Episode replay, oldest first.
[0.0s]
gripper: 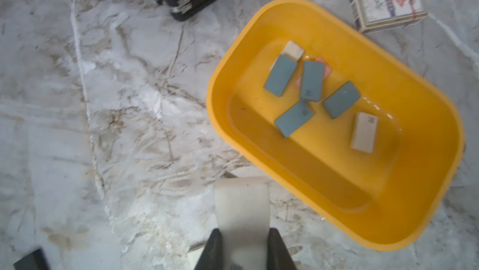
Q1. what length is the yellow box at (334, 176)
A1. 0.241 metres.

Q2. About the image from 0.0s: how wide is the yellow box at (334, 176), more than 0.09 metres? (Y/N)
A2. Y.

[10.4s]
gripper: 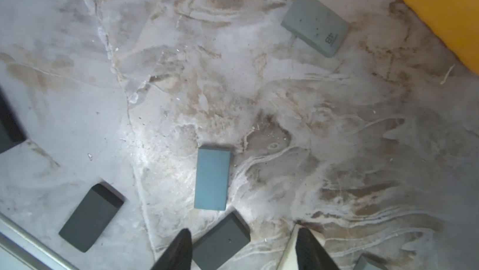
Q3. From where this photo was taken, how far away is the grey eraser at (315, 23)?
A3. 0.143 metres.

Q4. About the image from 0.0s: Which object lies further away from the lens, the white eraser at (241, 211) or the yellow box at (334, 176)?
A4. The yellow box.

